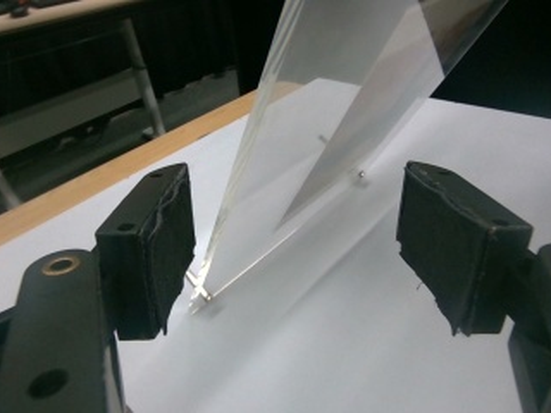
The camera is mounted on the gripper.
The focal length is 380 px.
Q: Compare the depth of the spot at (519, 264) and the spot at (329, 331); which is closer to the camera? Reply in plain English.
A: Going with the spot at (519, 264).
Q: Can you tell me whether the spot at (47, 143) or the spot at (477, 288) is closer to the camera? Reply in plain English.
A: The spot at (477, 288), I think.
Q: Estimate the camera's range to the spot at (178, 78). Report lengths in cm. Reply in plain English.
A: Around 244.4cm.
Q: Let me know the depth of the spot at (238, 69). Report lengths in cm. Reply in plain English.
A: About 155.5cm from the camera.
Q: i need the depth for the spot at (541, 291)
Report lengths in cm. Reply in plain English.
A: Somewhere near 6.6cm.
